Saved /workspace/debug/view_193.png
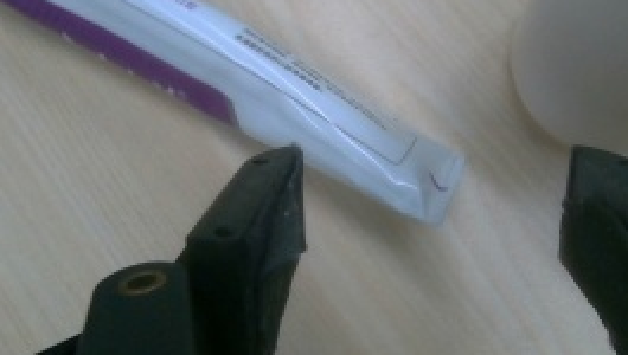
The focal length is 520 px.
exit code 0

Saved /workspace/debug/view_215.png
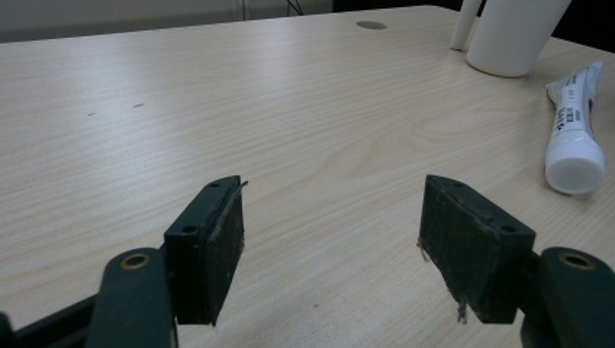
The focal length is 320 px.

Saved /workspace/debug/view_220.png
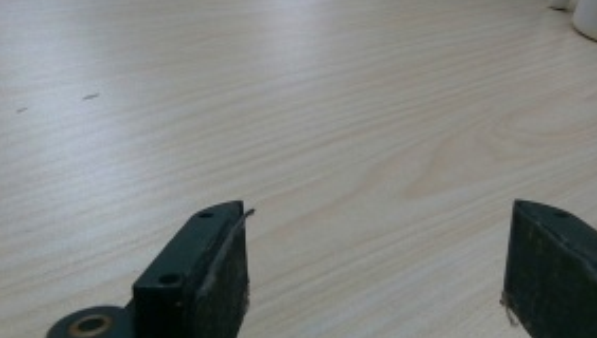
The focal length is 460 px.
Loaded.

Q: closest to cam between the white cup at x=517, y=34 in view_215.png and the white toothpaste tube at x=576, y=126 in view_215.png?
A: Of the white cup at x=517, y=34 in view_215.png and the white toothpaste tube at x=576, y=126 in view_215.png, the shallower in depth is the white toothpaste tube.
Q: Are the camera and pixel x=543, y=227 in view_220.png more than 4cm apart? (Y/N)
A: Y
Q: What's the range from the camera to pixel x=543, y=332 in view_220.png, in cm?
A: The distance from the camera to pixel x=543, y=332 in view_220.png is 8.1cm.
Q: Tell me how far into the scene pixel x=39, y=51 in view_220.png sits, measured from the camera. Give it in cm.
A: The photo places pixel x=39, y=51 in view_220.png at a depth of 33.1cm.
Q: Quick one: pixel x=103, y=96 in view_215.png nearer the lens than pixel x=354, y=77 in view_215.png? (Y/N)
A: Y
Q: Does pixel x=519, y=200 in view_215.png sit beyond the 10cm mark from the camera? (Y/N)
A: Y
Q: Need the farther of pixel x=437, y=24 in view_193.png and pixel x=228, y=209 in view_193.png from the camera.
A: When pixel x=437, y=24 in view_193.png and pixel x=228, y=209 in view_193.png are compared by camera distance, the farther is pixel x=437, y=24 in view_193.png.
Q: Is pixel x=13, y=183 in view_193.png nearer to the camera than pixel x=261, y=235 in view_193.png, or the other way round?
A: Between pixel x=261, y=235 in view_193.png and pixel x=13, y=183 in view_193.png, the one that comes first in depth is pixel x=261, y=235 in view_193.png.
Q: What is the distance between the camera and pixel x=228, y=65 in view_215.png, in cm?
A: In camera coordinates, pixel x=228, y=65 in view_215.png has a depth of 33.9cm.
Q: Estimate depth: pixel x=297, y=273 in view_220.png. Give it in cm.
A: The depth of pixel x=297, y=273 in view_220.png is 16.2cm.
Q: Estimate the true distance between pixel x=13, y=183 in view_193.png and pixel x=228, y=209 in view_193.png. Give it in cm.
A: The segment joining pixel x=13, y=183 in view_193.png and pixel x=228, y=209 in view_193.png has a length of 14.7cm.
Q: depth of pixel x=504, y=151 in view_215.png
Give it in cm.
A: Relative to the camera, pixel x=504, y=151 in view_215.png sits at a depth of 23.2cm.
